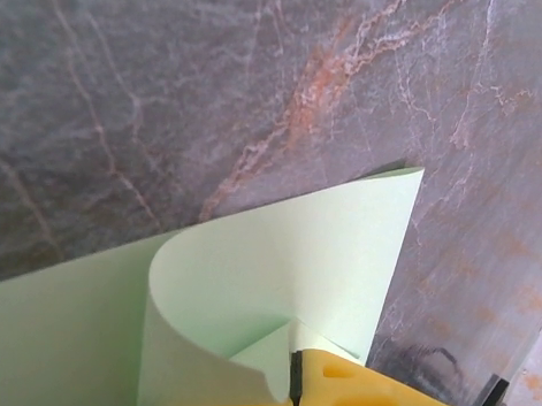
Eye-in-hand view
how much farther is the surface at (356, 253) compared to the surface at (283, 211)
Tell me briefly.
Around 23 mm deeper.
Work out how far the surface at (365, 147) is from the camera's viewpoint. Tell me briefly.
86 mm or so.
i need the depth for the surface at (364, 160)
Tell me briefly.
I'd estimate 88 mm.
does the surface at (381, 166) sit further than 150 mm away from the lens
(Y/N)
N
